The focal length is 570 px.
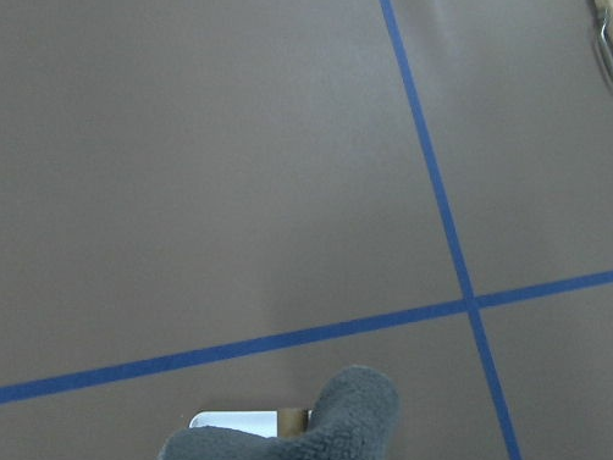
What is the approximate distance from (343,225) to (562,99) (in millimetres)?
262

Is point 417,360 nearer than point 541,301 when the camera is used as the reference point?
Yes

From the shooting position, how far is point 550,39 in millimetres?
560

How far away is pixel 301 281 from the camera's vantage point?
42.1cm

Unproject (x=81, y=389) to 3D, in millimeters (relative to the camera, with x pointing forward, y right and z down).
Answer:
(360, -144, 102)

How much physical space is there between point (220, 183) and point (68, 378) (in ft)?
0.560

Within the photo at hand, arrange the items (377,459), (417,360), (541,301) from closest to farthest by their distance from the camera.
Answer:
(377,459)
(417,360)
(541,301)

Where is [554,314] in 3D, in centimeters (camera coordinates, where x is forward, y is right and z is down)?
(47.2, 20.4, 6.9)

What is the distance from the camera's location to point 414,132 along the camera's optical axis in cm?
48.7

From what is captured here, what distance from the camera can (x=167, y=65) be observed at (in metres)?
0.445

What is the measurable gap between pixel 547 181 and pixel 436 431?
0.794ft

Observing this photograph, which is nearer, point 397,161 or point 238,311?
point 238,311

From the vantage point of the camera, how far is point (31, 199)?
1.269 feet

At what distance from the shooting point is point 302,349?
406 mm

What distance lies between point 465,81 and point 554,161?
0.108 meters

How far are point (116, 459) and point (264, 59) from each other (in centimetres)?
32.0

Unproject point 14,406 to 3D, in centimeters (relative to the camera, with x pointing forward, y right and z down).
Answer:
(34.6, -18.0, 10.9)

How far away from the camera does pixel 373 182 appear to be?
1.519 feet

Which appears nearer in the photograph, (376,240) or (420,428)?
(420,428)

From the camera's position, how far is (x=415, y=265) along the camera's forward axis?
0.451 meters

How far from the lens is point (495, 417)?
1.414ft

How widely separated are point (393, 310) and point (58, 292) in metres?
0.240

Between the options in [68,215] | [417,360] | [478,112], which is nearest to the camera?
[68,215]
